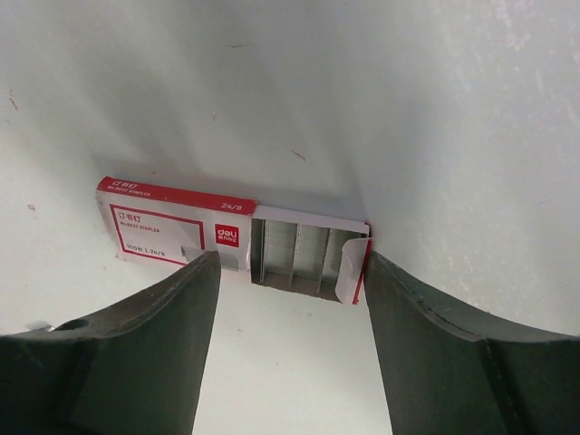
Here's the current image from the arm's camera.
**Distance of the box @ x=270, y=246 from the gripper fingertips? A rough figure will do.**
1 cm

